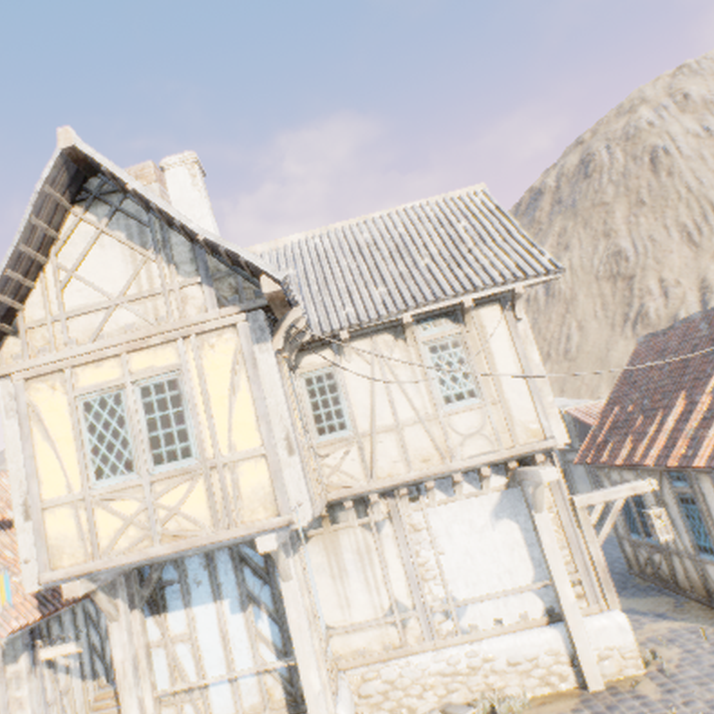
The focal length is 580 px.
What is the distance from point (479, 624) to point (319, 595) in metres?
2.96

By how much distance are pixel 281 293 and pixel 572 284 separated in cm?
6744

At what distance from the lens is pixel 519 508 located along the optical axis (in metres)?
11.4

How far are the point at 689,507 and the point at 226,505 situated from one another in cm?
990

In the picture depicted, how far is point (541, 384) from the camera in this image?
11.3 metres

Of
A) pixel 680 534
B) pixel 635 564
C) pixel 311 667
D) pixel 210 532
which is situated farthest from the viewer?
pixel 635 564

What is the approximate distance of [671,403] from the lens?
14302 mm

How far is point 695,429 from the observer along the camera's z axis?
12.7 m

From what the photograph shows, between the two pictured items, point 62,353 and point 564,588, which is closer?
point 62,353

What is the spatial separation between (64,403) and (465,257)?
803 centimetres

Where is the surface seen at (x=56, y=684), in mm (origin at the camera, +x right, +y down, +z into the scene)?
(-5338, 5790, 9821)

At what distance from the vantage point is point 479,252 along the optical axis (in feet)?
39.8

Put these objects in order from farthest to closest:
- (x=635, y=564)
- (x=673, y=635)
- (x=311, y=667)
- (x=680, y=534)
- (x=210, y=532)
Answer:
(x=635, y=564)
(x=680, y=534)
(x=673, y=635)
(x=311, y=667)
(x=210, y=532)

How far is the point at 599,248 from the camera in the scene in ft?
233

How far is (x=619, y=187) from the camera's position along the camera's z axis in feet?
254

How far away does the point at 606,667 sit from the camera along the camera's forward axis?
10787mm

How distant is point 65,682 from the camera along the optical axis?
10171 millimetres

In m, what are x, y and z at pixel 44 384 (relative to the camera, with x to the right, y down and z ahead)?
(-4.61, 0.40, 8.01)

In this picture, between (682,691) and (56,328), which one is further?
(682,691)

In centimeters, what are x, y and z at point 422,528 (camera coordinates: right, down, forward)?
(116, 325, 1133)

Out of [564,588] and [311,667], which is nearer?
[311,667]

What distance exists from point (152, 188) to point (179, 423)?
399 cm

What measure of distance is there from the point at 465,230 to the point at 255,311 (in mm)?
6261
